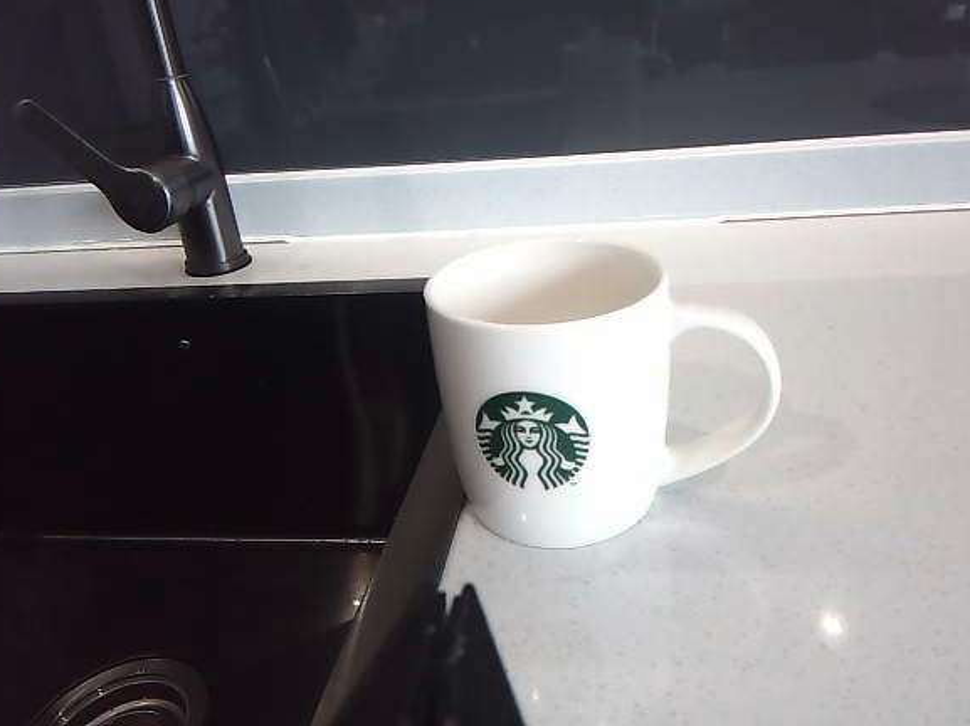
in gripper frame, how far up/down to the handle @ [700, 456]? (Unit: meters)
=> It's 0.119 meters down in the gripper's frame.
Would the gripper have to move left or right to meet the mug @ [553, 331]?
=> From what I can see, right.
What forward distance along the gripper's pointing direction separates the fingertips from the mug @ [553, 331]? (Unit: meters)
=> Still 0.131 meters.
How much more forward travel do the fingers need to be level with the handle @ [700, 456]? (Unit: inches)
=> About 6.5 inches.
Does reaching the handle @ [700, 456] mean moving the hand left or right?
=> right
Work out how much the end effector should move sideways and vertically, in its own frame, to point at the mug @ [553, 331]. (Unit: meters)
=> It's 0.015 meters right and 0.041 meters down.
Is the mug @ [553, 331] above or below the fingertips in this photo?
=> In the photo, the mug @ [553, 331] is above the fingertips.
